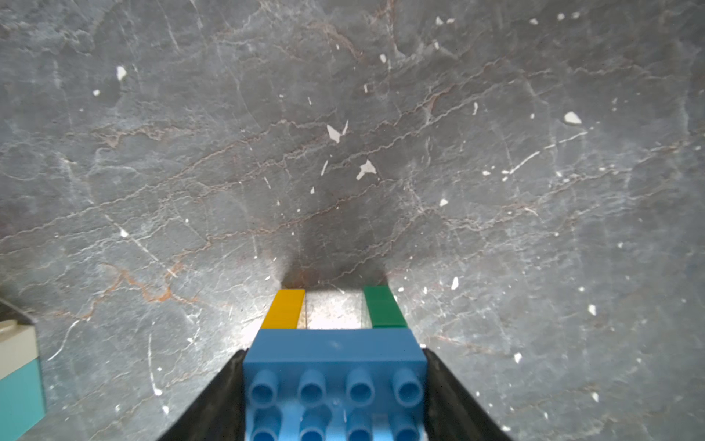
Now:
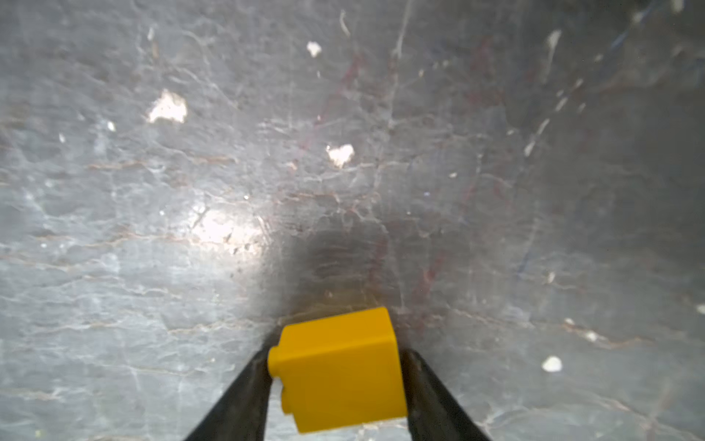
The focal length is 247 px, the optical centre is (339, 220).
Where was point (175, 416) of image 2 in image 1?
out of view
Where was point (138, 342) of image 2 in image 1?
out of view
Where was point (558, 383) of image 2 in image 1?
out of view
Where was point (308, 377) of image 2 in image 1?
out of view
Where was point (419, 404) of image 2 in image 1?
on the gripper
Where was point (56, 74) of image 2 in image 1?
out of view
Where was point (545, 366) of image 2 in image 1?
out of view
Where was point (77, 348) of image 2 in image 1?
out of view
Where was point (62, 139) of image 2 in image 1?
out of view
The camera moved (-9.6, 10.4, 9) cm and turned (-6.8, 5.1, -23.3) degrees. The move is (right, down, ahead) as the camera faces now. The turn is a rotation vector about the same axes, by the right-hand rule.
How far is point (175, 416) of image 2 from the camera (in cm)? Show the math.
In image 1: out of view, so can't triangulate
Estimated depth ≈ 10.3 cm
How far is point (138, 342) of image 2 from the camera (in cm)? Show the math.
In image 1: out of view, so can't triangulate
Estimated depth ≈ 9.3 cm
